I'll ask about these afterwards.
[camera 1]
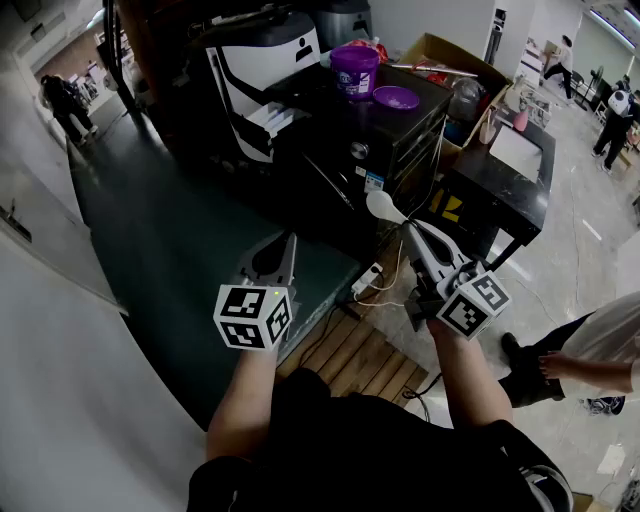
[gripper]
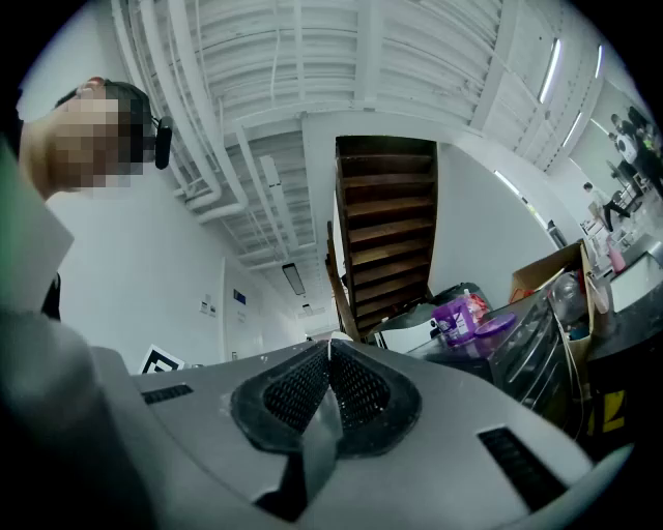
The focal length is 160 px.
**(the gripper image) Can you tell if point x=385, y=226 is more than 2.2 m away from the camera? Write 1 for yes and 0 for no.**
0

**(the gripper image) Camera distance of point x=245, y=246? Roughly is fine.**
2.0 m

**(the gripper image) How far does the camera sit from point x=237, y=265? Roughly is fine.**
1.9 m

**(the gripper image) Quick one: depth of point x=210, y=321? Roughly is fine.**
1.1 m

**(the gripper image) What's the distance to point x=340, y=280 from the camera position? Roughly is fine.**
2.5 m

